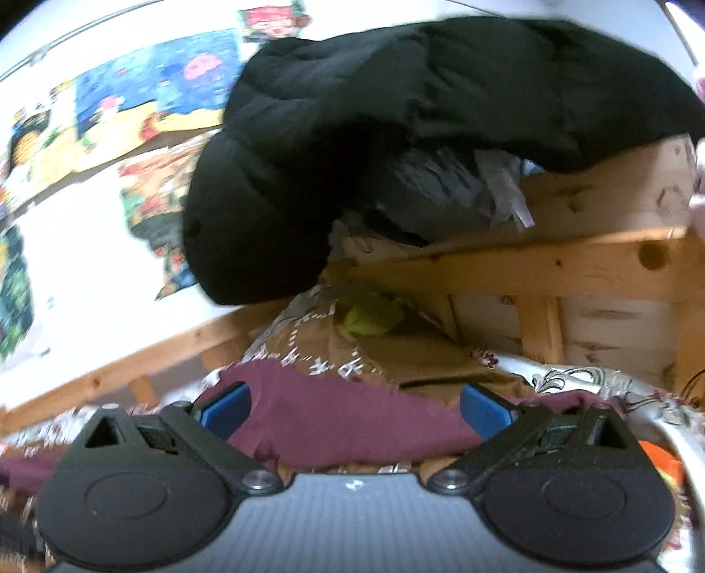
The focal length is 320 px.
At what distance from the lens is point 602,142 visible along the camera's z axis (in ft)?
0.518

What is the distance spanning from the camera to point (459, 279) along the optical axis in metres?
0.422

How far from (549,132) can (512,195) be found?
6.9cm

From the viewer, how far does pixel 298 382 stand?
1.338ft

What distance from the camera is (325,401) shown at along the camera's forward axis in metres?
0.352

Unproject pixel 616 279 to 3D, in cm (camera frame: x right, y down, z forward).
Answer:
(22.3, -2.3, 21.3)

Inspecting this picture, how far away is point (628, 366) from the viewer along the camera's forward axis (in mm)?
234

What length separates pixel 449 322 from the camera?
45.4cm

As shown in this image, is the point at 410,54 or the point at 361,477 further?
the point at 410,54

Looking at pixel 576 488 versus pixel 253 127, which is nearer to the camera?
pixel 576 488

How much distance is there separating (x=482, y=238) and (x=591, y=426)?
329mm

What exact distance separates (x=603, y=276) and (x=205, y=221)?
0.496 m

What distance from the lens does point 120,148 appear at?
0.608 metres

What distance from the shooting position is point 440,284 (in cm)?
46.1

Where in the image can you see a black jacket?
[400,139]

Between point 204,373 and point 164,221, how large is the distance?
37.8 centimetres

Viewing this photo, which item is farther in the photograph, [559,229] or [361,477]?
[559,229]

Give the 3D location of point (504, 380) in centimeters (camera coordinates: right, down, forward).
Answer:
(14.9, 7.5, 29.8)
